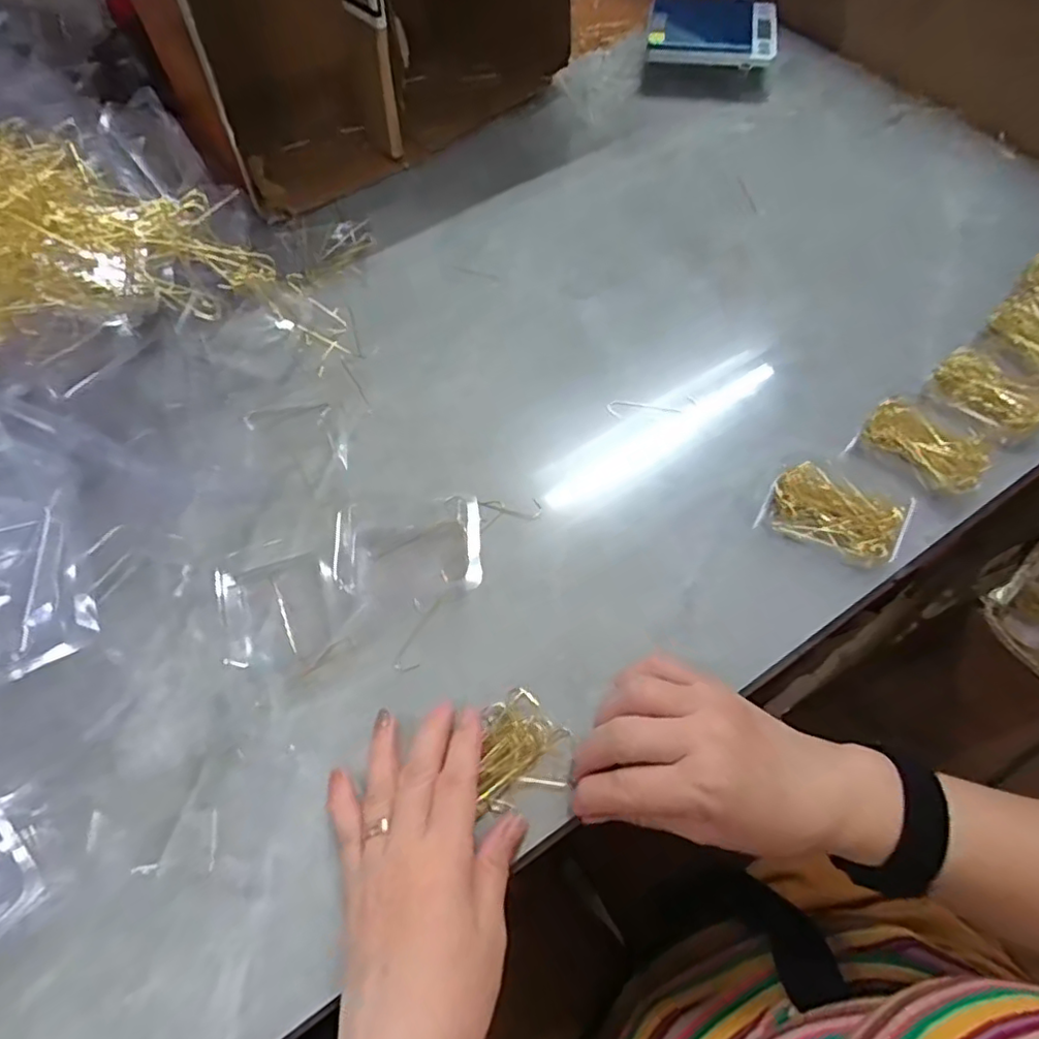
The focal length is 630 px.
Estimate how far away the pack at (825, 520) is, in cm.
38.8
